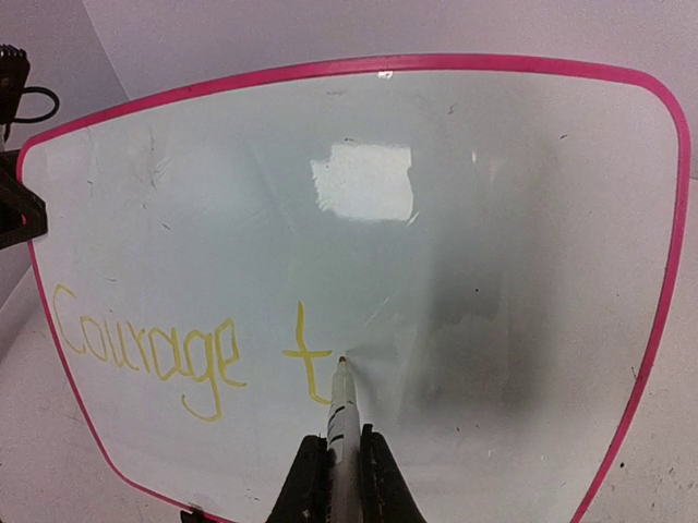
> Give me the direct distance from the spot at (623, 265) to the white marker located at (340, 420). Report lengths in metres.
0.116 m.
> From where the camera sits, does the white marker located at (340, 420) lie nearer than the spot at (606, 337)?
Yes.
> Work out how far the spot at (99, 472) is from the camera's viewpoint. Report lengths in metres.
0.287 m.
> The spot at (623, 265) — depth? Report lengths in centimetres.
11.5 cm.
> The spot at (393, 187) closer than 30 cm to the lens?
Yes.
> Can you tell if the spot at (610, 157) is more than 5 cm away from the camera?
Yes.
